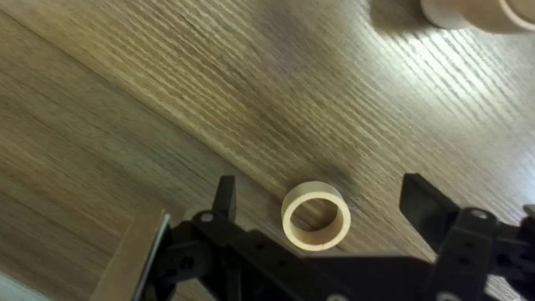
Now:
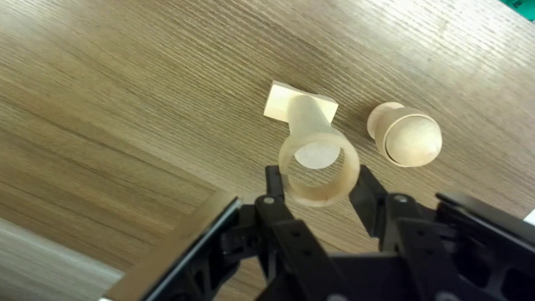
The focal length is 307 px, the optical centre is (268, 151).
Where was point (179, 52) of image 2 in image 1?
out of view
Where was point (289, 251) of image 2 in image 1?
on the gripper
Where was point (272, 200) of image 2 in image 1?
on the gripper
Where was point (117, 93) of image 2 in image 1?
out of view
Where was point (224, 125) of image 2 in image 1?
out of view
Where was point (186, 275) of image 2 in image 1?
on the gripper
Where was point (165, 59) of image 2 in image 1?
out of view
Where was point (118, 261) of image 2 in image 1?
out of view
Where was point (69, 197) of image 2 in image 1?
out of view
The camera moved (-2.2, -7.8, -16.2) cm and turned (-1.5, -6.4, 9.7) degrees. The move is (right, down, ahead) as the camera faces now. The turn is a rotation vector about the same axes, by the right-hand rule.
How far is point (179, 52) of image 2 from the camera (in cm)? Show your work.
Same point in image 1: out of view, so can't triangulate
Depth ≈ 29.1 cm
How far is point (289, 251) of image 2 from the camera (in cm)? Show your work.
Same point in image 1: it moves with the camera, so can't triangulate
Depth ≈ 8.8 cm
